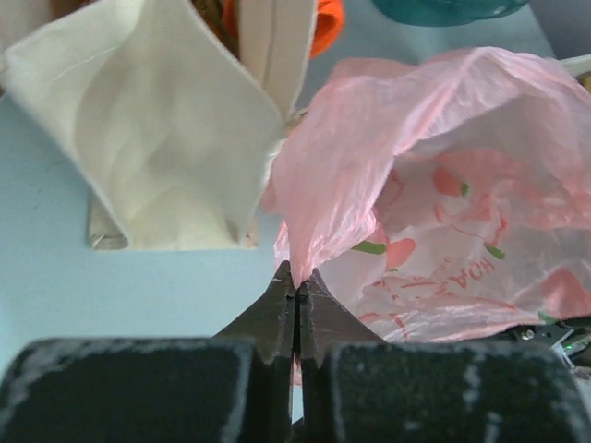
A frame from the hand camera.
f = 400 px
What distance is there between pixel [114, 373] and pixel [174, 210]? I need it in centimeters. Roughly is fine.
The distance is about 34 centimeters.
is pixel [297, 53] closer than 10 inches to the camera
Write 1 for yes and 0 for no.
1
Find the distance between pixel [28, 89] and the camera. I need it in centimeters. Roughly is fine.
I'd estimate 14 centimeters.
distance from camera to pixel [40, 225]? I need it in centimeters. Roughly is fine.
Around 34 centimeters.
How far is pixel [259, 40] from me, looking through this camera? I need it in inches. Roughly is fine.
It's about 8 inches away.
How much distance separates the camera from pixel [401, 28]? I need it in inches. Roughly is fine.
Close to 21 inches.
